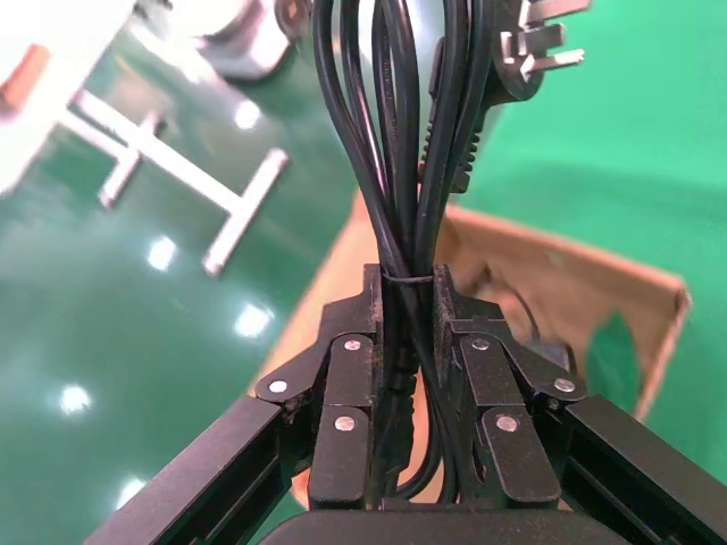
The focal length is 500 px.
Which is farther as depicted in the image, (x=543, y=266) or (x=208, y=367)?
(x=208, y=367)

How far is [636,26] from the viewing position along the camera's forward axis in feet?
1.311

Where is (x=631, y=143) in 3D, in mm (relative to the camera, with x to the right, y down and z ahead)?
(202, -98, 367)

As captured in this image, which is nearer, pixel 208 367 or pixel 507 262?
pixel 507 262

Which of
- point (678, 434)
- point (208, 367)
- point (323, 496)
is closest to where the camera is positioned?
point (323, 496)

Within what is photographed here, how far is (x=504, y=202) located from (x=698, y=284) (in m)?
0.150

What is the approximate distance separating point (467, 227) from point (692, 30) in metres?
0.237

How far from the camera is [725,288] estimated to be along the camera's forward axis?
11.91 inches

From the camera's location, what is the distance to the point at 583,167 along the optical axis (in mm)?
379

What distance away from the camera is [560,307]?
0.344m

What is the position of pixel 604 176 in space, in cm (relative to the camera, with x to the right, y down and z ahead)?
(18.2, -7.3, 36.7)

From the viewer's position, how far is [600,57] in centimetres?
40.7

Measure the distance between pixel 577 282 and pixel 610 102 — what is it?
15.6 cm

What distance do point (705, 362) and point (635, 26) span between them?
0.920 ft

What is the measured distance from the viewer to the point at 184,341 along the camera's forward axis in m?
1.259

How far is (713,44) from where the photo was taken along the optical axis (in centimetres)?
36.2

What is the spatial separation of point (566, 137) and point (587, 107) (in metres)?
0.031

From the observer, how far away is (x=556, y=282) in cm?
35.1

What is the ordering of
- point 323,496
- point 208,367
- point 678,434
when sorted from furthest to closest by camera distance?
point 208,367 > point 678,434 > point 323,496

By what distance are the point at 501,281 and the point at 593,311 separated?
0.069 m

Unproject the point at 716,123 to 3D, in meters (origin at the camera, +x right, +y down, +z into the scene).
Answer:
(0.250, -0.106, 0.341)

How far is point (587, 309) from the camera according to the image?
33.5 centimetres
